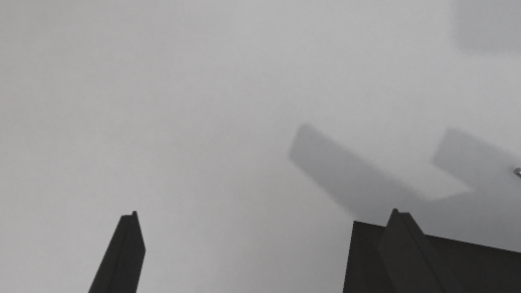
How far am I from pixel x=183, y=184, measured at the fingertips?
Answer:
10.5 centimeters
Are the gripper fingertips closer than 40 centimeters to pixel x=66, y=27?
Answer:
Yes
